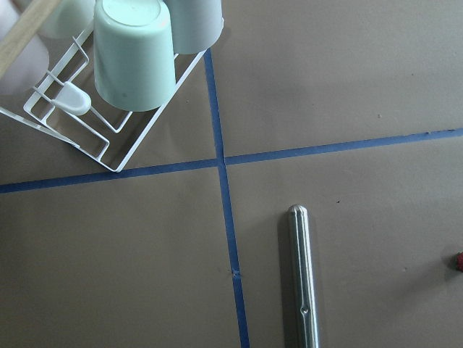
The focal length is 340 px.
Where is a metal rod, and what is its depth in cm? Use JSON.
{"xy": [307, 322], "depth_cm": 37.8}
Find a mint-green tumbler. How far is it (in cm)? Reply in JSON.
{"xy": [132, 32], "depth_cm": 25.2}
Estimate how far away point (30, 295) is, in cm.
38.0
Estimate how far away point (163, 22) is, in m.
0.262
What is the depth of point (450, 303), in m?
0.409
